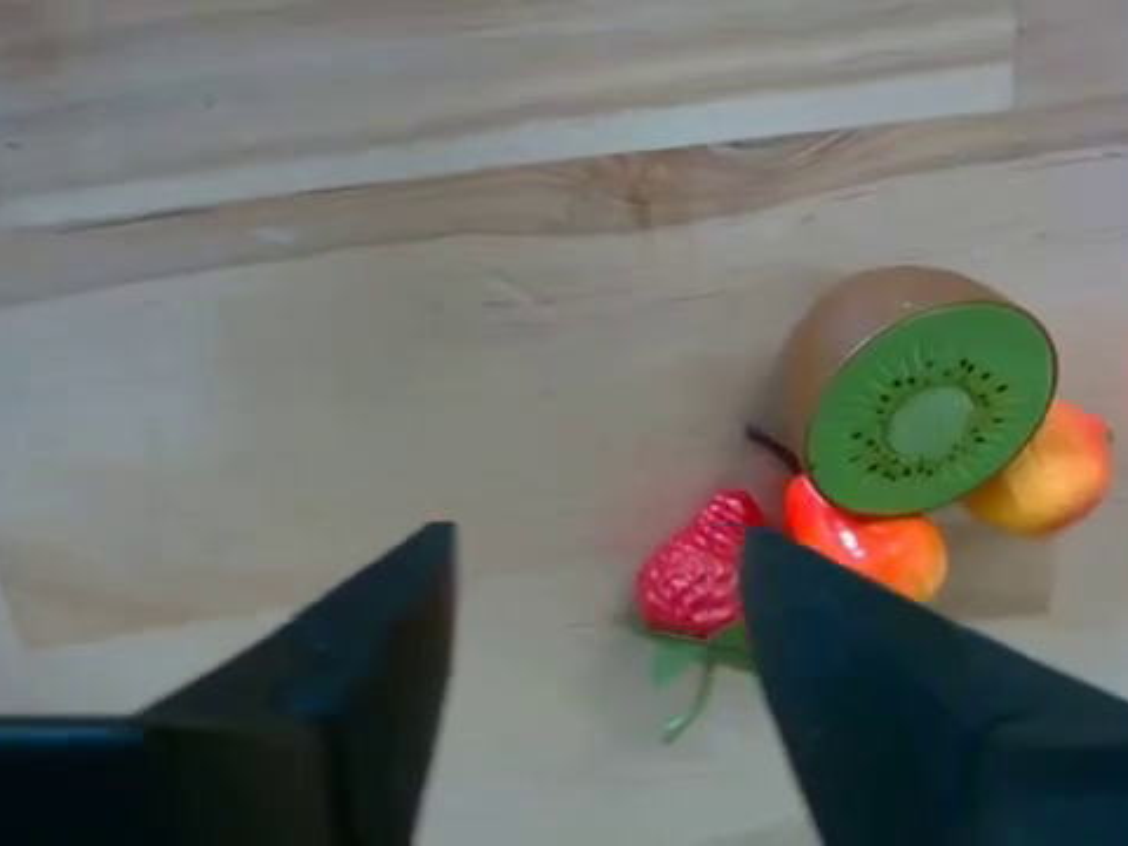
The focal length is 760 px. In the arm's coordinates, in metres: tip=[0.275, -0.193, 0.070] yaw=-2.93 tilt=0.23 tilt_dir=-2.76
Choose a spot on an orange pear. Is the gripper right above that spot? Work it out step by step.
Orange pear: at (870, 541)
Where the gripper would land: (509, 434)
Offset right in the picture: about 0.070 m
Offset up in the picture: about -0.019 m
Picture right, in the arm's axes = (cos(yaw), sin(yaw)) = (cos(-2.93), sin(-2.93)) = (-0.978, -0.210)
Picture up, in the arm's axes = (-sin(yaw), cos(yaw)) = (0.210, -0.978)
Move = offset right * picture right + offset up * picture up = 0.070 * (-0.978, -0.210) + (-0.019) * (0.210, -0.978) = (-0.072, 0.004) m
Target = tip + move = (0.275, -0.193) + (-0.072, 0.004) = (0.203, -0.189) m
Distance to move = sqrt((-0.072)^2 + 0.004^2) = 0.072 m
Lined up (within 0.02 m)? 0.072 >= 0.02, so no
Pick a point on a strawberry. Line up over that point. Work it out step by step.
Strawberry: at (701, 572)
Where the gripper would land: (509, 434)
Offset right in the picture: about 0.034 m
Offset up in the picture: about -0.024 m
Picture right, in the arm's axes = (cos(yaw), sin(yaw)) = (cos(-2.93), sin(-2.93)) = (-0.978, -0.210)
Picture up, in the arm's axes = (-sin(yaw), cos(yaw)) = (0.210, -0.978)
Move = offset right * picture right + offset up * picture up = 0.034 * (-0.978, -0.210) + (-0.024) * (0.210, -0.978) = (-0.038, 0.016) m
Target = tip + move = (0.275, -0.193) + (-0.038, 0.016) = (0.237, -0.177) m
Distance to move = sqrt((-0.038)^2 + 0.016^2) = 0.041 m
Lined up before the move (within 0.02 m)? 0.041 >= 0.02, so no
